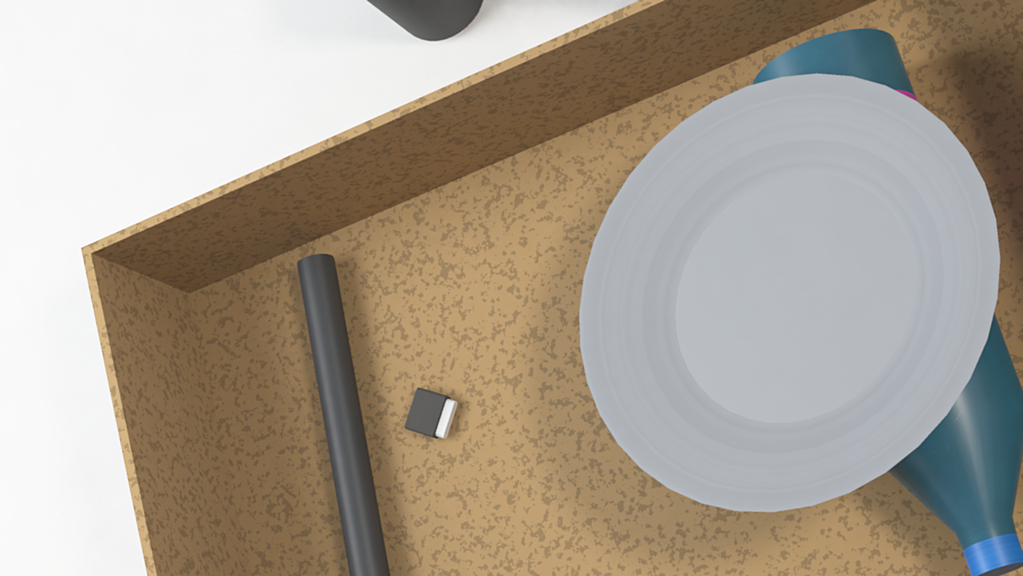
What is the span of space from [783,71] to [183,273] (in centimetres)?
43.5

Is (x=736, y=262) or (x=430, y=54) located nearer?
(x=736, y=262)

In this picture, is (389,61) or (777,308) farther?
(389,61)

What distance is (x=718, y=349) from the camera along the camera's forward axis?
1144 mm

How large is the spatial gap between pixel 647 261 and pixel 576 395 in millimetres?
128

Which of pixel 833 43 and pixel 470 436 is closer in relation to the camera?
pixel 833 43

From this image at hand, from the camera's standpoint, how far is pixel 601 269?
1.18 metres

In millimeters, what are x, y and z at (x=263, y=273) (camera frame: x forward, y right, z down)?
(1379, -167, -10)

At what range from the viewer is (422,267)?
4.370 ft

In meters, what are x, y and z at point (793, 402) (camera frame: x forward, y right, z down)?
(1.109, 0.153, 0.062)

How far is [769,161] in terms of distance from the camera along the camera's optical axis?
1158mm

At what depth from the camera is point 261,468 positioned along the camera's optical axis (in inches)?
53.00

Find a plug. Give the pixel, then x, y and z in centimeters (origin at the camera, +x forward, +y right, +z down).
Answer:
(430, 414), at (129.5, -5.1, 8.0)

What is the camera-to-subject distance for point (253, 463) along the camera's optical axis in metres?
1.35

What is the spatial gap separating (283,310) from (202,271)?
0.198 ft

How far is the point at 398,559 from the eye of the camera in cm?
129.2

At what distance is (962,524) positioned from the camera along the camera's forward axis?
110.0 centimetres

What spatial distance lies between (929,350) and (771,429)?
0.323 ft
